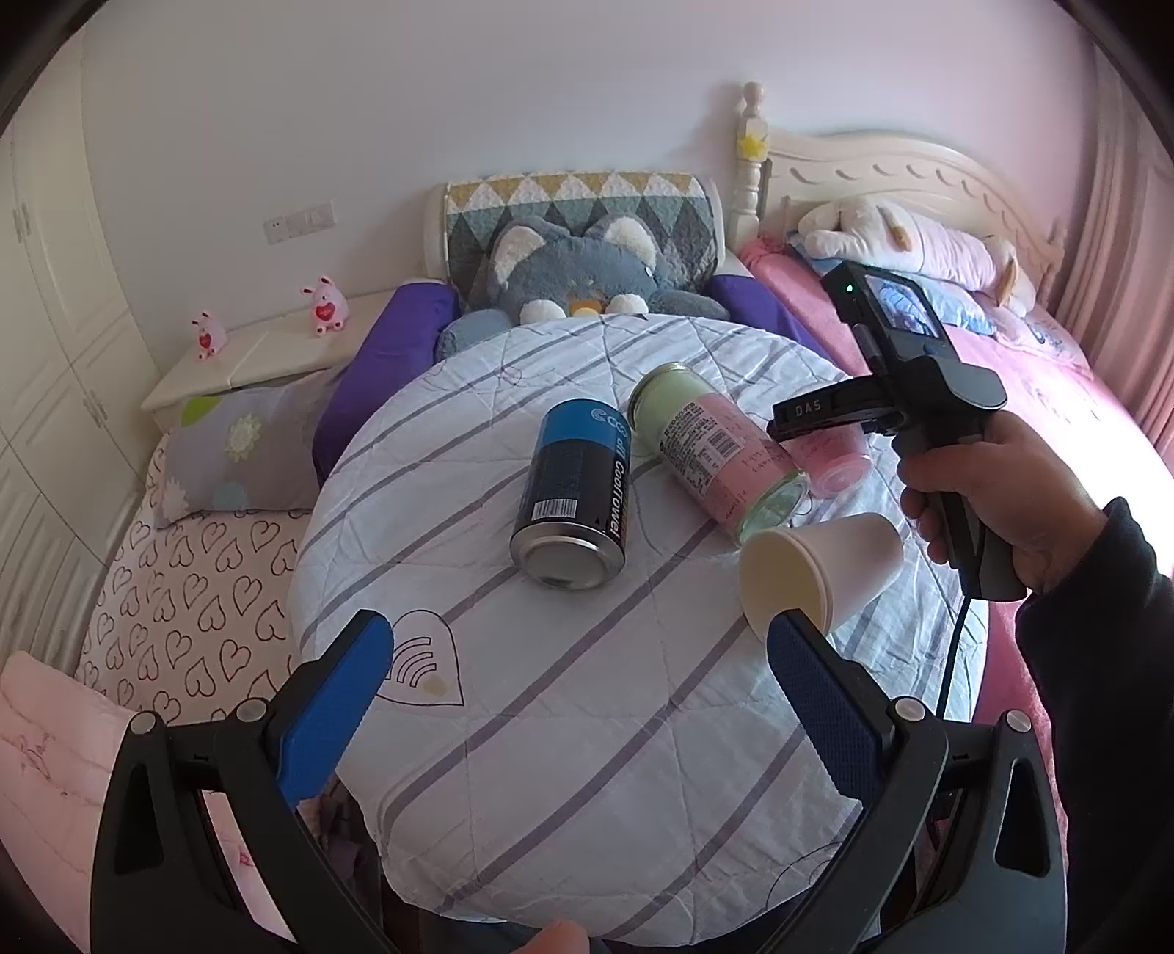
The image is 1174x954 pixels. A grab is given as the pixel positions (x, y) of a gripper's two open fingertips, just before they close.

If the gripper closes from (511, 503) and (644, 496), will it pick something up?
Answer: Yes

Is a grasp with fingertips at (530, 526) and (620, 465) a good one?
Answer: No

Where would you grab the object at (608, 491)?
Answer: [[516, 487], [643, 497]]

